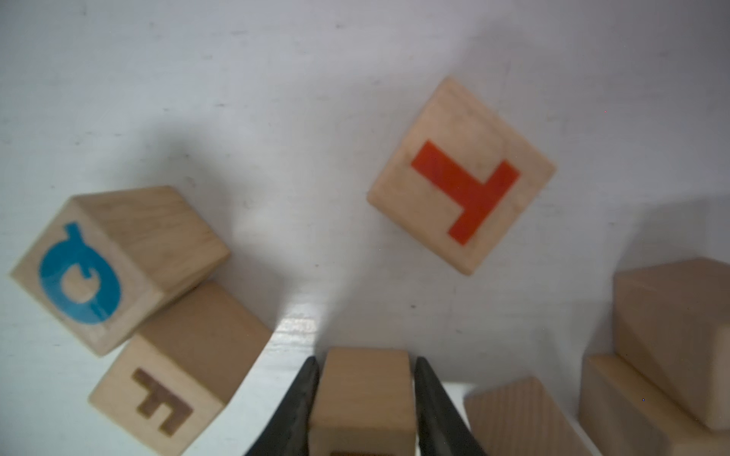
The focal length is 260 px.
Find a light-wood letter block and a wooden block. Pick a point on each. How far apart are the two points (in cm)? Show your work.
Light-wood letter block: pixel (173, 379), depth ≈ 6.8 cm
Wooden block: pixel (127, 247), depth ≈ 6.3 cm
Offset across the image ≈ 3.4 cm
Depth offset = 6.8 − 6.3 = 0.5 cm
Straight-line distance = √(offset across the image² + depth offset²) = √(3.4² + 0.5²) = 3.4 cm
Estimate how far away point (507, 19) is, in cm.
7.2
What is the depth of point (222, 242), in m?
0.089
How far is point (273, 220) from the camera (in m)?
0.088
